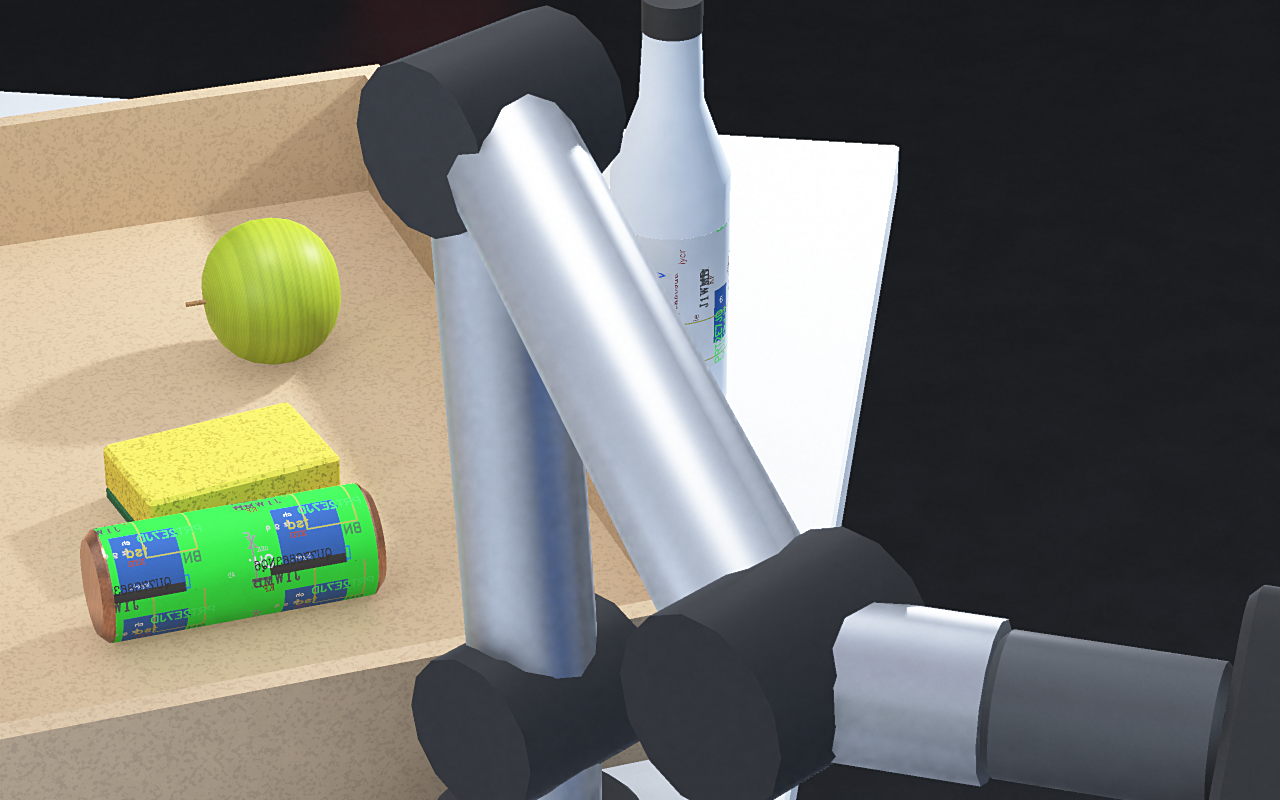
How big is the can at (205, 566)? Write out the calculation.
Actual size ≈ 13.8 cm
Endpoints: (84, 589), (383, 534)
Size in the image = √((383 − 84)² + (589 − 534)²) = 304 px
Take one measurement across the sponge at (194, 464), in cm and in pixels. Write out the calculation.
Actual size ≈ 10.7 cm
Endpoints: (105, 480), (324, 441)
Size in the image = √((324 − 105)² + (480 − 441)²) = 222 px
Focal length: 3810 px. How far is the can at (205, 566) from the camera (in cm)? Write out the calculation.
Depth = focal length × actual size ÷ size in the image = 3810 × 13.8 ÷ 304 = 173.0 cm
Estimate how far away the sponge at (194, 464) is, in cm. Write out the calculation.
Depth = focal length × actual size ÷ size in the image = 3810 × 10.7 ÷ 222 = 183.6 cm
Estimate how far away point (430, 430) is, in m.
1.929
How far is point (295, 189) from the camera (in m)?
2.156
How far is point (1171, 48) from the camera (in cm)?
428.9
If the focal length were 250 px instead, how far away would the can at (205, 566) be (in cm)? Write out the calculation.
Depth = focal length × actual size ÷ size in the image = 250 × 13.8 ÷ 304 = 11.3 cm
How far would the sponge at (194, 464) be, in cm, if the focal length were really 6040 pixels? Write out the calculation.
Depth = focal length × actual size ÷ size in the image = 6040 × 10.7 ÷ 222 = 291.1 cm
